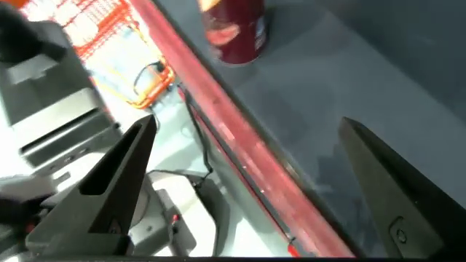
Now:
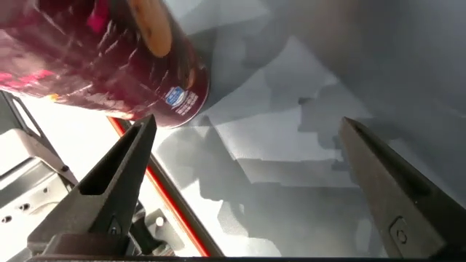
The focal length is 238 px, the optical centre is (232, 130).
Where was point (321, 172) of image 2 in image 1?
[331, 76]
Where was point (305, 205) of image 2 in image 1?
[320, 97]
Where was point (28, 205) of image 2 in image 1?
[87, 148]
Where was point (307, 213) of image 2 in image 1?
[321, 102]
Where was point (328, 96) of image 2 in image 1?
[336, 30]
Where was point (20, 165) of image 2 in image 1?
[87, 114]
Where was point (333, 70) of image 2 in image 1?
[339, 14]
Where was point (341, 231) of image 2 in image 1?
[346, 113]
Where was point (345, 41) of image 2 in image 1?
out of view
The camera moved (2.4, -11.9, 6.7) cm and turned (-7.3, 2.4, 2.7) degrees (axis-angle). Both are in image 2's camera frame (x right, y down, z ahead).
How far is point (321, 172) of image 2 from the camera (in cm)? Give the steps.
Match in image 1: (331, 76)
Lens distortion: small
Without the rotation = (331, 76) rotated by (7.3, -2.4, -2.7) degrees = (320, 40)
Parallax in y = 40 - 172 = -132 px
Pixels from centre = 40 - 130 = -90 px
Depth = (focal length * move down - pixels from centre * move ahead) / parallax = (238 * (-11.9) - (-90) * 6.7) / (-132) = (-2832.2 - (-603)) / (-132) = -2229.2 / (-132) = 16.9 cm
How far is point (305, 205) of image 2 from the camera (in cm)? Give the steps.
Match in image 1: (320, 97)
Lens distortion: small
Without the rotation = (320, 97) rotated by (7.3, -2.4, -2.7) degrees = (309, 62)
Parallax in y = 62 - 205 = -143 px
Pixels from centre = 62 - 130 = -68 px
Depth = (focal length * move down - pixels from centre * move ahead) / parallax = (238 * (-11.9) - (-68) * 6.7) / (-143) = (-2832.2 - (-455.6)) / (-143) = -2376.6 / (-143) = 16.6 cm
